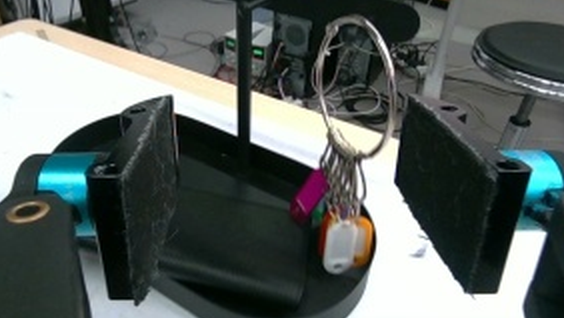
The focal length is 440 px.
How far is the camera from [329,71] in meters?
1.797

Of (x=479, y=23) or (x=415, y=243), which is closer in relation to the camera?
(x=415, y=243)

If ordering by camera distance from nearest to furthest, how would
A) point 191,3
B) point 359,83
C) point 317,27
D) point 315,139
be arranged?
point 315,139 → point 317,27 → point 359,83 → point 191,3

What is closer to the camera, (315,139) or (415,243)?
(415,243)

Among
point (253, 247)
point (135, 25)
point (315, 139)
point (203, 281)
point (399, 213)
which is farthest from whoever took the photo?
point (135, 25)

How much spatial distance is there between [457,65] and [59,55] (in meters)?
1.841

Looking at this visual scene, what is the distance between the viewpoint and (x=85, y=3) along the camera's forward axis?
1404 millimetres

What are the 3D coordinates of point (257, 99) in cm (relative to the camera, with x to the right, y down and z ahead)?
(-3.2, -7.5, 54.0)

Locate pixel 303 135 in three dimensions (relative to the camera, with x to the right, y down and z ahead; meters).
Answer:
(0.022, -0.027, 0.482)

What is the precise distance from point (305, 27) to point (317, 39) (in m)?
0.087

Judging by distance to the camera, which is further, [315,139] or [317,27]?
[317,27]

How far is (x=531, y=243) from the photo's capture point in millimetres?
366

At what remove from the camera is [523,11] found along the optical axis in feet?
5.240

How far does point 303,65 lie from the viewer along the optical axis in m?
1.702

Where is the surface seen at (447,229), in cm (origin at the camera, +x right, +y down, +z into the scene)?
(3.4, 1.4, 9.3)

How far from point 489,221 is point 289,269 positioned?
22.3 centimetres

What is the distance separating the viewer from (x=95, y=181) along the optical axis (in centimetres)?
7.4

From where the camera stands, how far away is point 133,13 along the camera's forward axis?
2458 mm

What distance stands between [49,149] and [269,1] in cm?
29.2

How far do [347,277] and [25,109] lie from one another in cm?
40.8

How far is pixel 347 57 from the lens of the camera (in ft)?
5.698

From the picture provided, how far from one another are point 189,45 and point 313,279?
199.2cm

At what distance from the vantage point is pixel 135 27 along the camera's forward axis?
2287 millimetres
